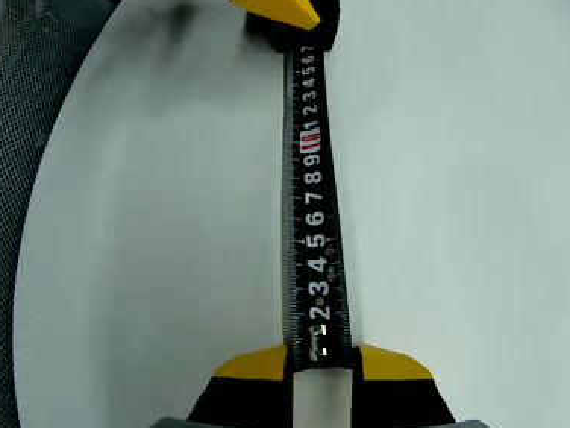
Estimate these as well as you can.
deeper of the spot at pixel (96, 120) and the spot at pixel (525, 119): spot at pixel (96, 120)
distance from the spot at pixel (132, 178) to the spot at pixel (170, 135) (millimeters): 33
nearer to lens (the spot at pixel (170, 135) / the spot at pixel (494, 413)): spot at pixel (494, 413)
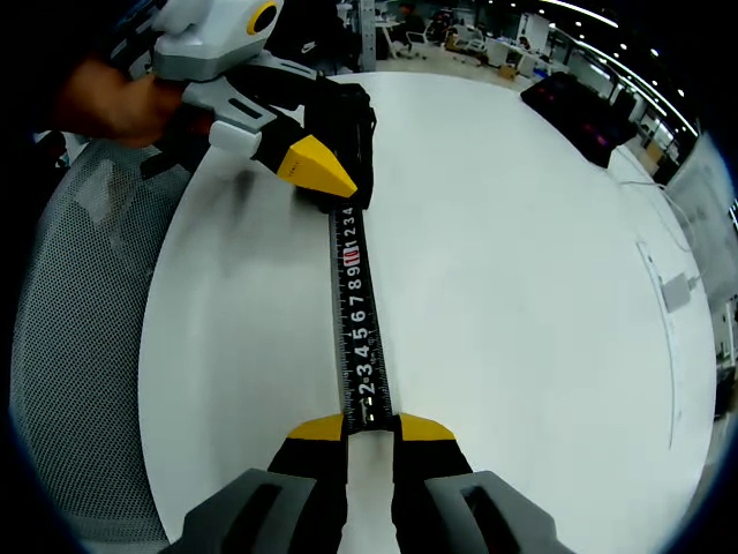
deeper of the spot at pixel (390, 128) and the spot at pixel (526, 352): spot at pixel (390, 128)
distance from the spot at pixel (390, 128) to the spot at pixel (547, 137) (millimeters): 257
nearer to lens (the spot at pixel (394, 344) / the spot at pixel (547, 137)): spot at pixel (394, 344)
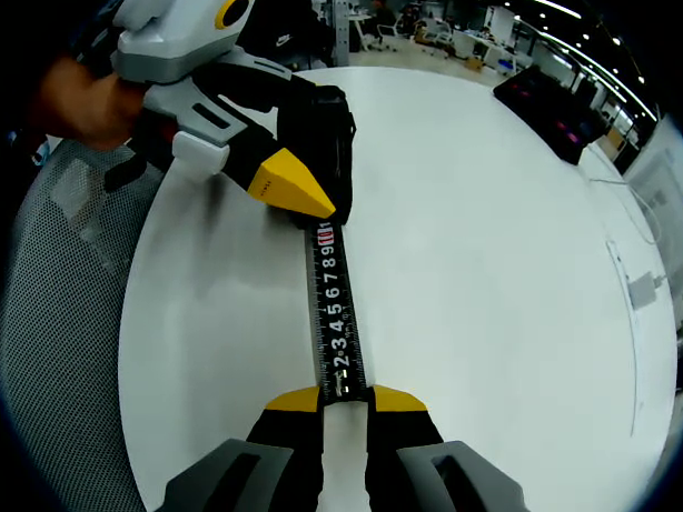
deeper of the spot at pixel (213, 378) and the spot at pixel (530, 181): spot at pixel (530, 181)
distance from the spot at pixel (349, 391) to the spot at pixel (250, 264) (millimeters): 108
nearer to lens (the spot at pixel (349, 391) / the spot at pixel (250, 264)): spot at pixel (349, 391)
